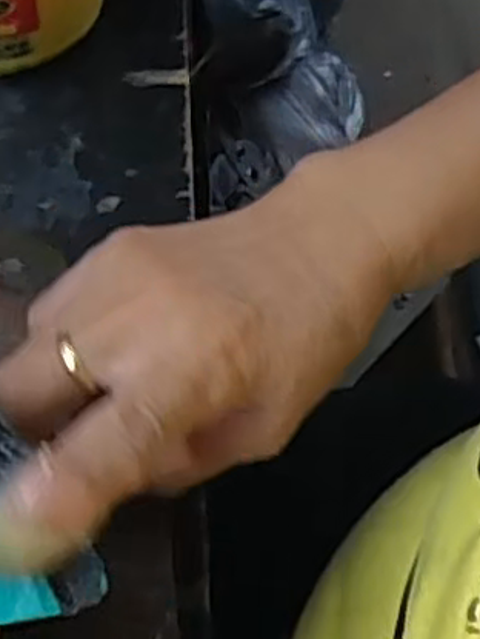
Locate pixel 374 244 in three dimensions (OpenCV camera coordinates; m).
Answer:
(0.043, -0.025, 0.305)

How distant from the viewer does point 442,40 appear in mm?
1397

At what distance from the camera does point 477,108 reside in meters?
0.333

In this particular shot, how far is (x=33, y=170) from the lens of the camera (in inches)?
15.37

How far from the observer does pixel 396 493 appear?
380 mm

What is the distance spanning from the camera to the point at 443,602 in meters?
0.273

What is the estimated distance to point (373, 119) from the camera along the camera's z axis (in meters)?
1.290

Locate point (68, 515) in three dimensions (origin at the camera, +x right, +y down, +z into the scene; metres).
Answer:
(-0.038, 0.042, 0.212)

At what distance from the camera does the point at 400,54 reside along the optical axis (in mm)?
1377

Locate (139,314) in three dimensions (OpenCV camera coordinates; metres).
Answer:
(-0.028, -0.002, 0.265)

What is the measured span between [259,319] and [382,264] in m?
0.055

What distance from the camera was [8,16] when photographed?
14.53 inches

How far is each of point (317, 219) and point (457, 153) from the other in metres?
0.057

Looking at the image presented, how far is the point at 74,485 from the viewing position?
0.703 ft
